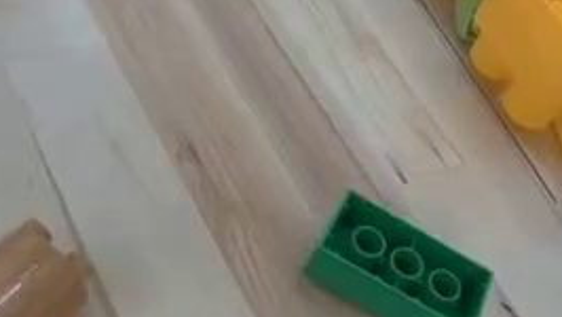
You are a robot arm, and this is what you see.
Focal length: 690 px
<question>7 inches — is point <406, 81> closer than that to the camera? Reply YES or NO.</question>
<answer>NO</answer>
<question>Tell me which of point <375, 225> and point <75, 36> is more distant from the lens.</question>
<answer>point <75, 36></answer>
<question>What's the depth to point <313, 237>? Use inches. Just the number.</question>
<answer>10.6</answer>
